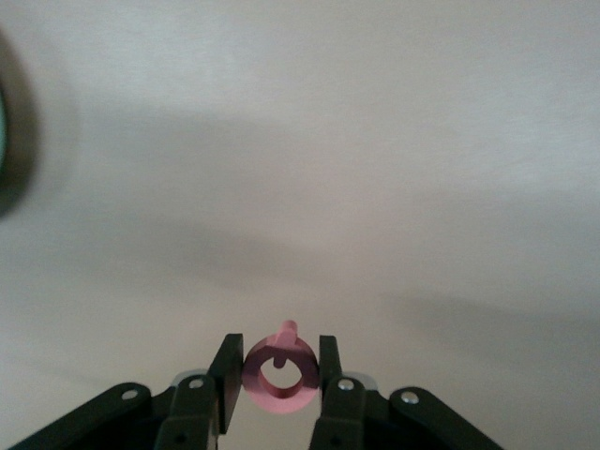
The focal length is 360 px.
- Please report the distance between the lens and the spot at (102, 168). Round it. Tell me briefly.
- Roughly 11 in from the viewpoint.
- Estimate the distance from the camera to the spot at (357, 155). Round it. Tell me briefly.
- Close to 10 in.
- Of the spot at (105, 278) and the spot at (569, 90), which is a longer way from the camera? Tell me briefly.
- It's the spot at (105, 278).
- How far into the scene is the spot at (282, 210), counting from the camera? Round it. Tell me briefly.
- Depth: 11 in.
